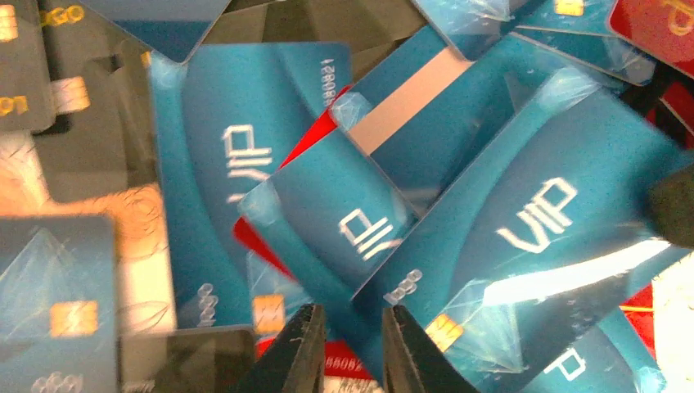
Operator: Which arrow key, right or left, moves a cursor on this image from the red card at pixel (654, 22) toward the blue VIP card at pixel (534, 247)?
Robot: left
Operator: If the red card at pixel (654, 22) were in the middle of the frame, which direction, left or right, would the camera turn to put the blue VIP card at pixel (534, 247) there instead?
Robot: left
